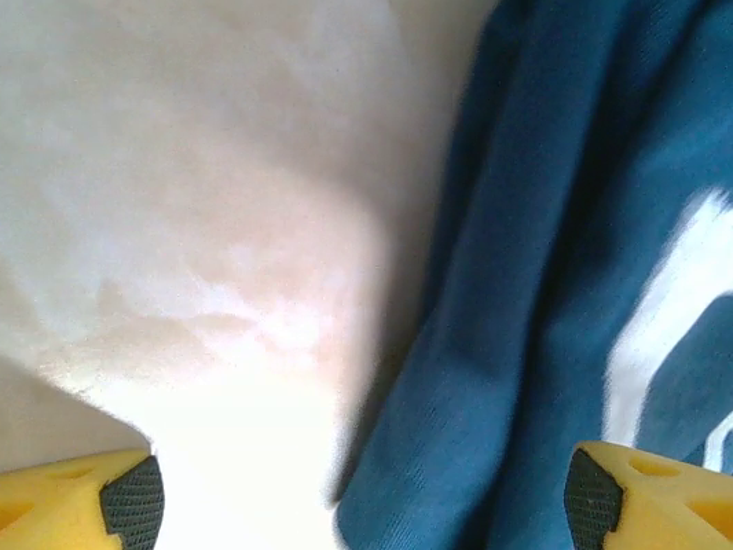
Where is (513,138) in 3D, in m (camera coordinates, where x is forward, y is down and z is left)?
(0.092, -0.023, -0.025)

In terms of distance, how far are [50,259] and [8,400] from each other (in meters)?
0.021

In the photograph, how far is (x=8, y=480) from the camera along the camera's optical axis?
0.073 m

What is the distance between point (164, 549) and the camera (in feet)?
0.324

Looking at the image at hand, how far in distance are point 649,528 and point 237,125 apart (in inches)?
3.08

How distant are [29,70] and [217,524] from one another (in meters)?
0.086

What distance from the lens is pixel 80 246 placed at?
71 mm

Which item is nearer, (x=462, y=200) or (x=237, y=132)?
(x=237, y=132)

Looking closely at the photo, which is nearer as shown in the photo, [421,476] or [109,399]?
[109,399]

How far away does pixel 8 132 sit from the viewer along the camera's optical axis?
0.061 m

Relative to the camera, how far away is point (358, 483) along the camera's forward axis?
0.380 ft

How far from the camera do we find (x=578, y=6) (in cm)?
8.8

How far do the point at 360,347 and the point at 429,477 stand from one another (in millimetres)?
29

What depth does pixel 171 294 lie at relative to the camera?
82mm

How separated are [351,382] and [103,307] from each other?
0.055 m

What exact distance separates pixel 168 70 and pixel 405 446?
77mm

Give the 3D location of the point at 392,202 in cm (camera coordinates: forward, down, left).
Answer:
(10.3, -1.4, -0.5)

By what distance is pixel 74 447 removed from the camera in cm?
8.1

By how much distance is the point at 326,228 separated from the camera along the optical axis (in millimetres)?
96

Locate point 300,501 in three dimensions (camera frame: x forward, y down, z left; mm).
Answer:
(118, 50, 14)

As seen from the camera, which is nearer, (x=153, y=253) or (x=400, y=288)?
(x=153, y=253)
